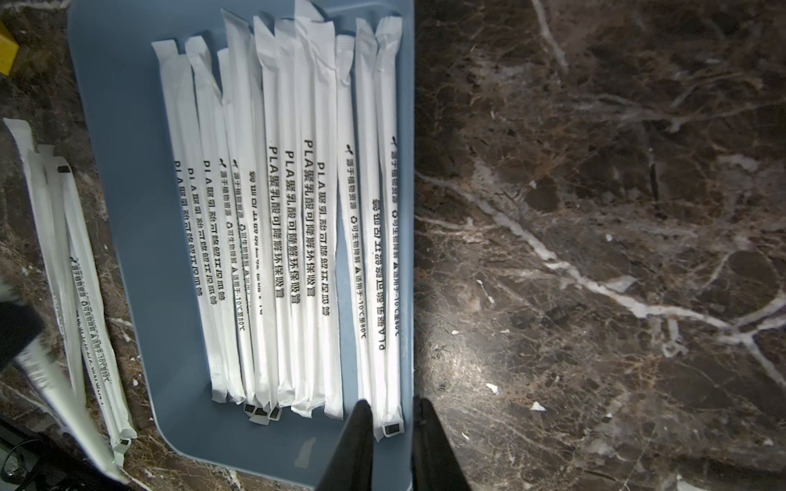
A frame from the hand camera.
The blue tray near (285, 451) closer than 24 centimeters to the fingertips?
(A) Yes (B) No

(A) Yes

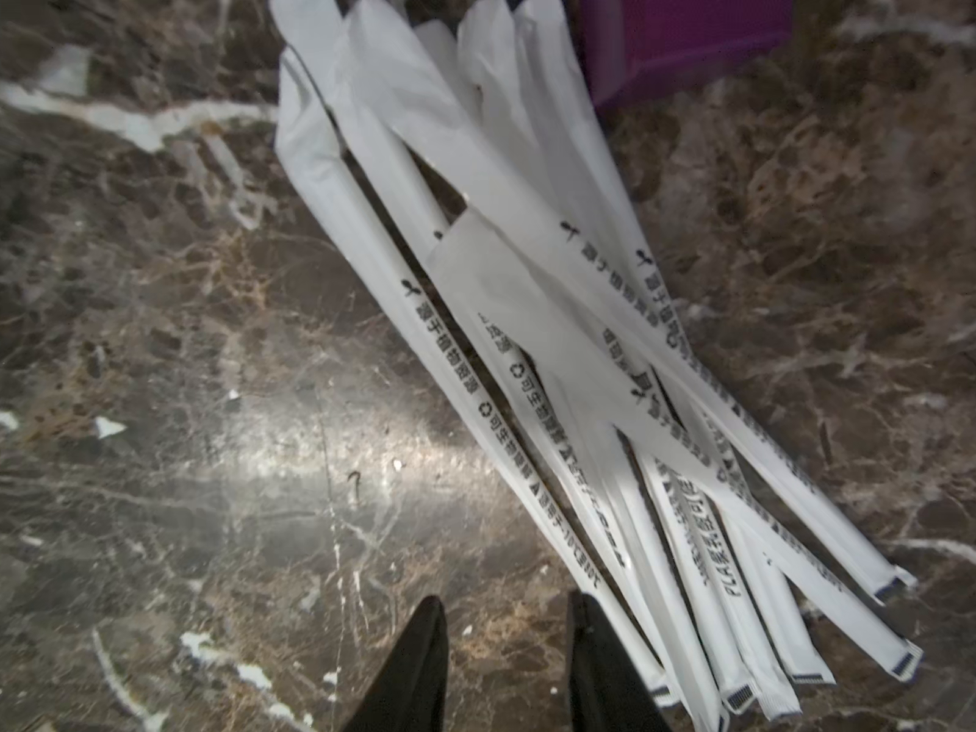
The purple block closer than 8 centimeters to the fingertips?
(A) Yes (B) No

(B) No

